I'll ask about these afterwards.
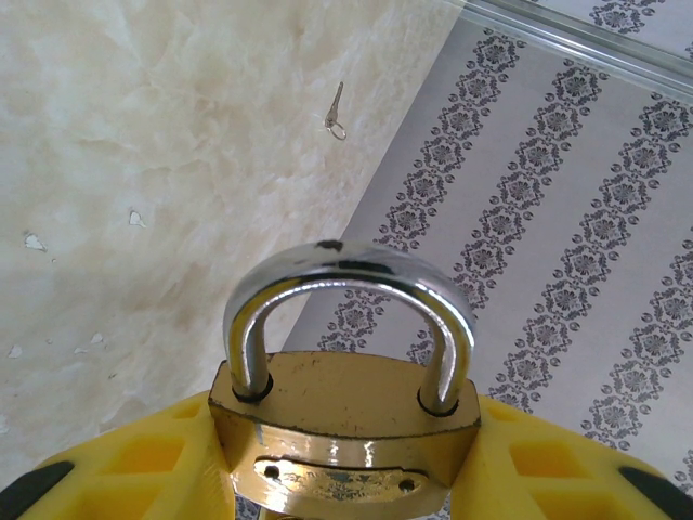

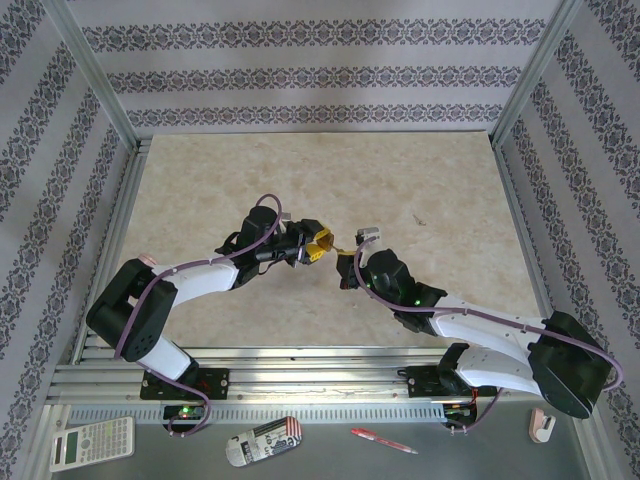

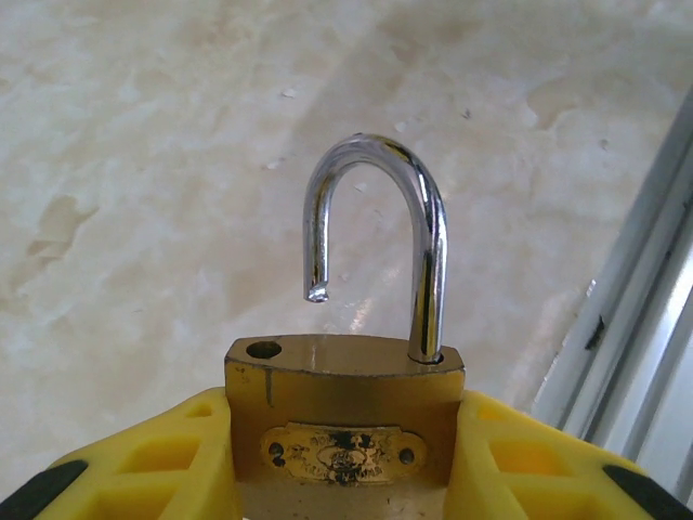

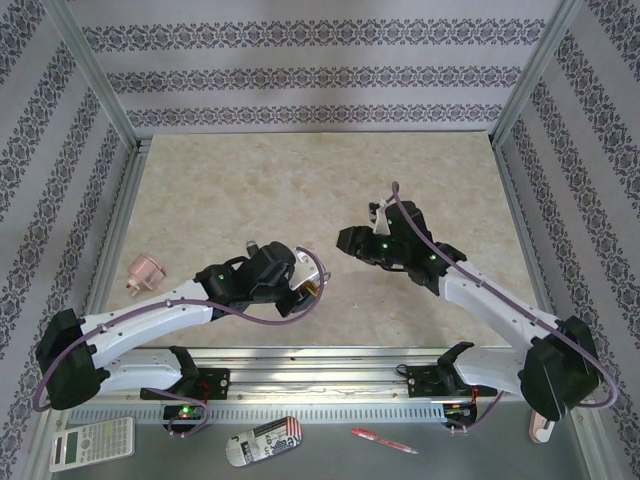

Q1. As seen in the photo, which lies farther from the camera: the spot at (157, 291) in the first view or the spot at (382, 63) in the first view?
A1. spot at (382, 63) in the first view

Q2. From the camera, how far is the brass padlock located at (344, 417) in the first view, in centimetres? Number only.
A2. 7.3

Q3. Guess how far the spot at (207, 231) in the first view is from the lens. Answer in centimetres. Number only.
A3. 28.3

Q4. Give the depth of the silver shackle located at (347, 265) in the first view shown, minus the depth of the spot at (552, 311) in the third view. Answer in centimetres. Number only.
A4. -17.1

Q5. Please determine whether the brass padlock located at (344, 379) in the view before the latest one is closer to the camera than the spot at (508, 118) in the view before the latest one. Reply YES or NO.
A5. YES

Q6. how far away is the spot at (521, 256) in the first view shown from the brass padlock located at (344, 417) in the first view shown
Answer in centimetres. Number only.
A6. 64.4

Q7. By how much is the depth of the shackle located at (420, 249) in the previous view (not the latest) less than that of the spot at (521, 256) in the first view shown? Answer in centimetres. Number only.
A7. 57.0

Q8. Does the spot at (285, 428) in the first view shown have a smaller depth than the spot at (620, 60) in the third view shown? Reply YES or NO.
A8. YES

